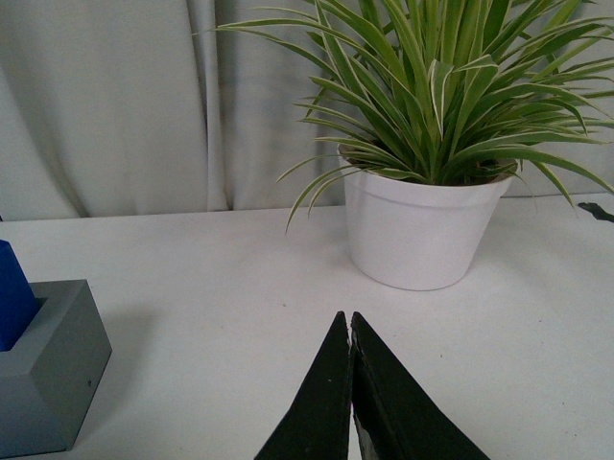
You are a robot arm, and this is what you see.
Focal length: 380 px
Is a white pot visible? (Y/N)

Y

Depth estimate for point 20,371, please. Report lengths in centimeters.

21.7

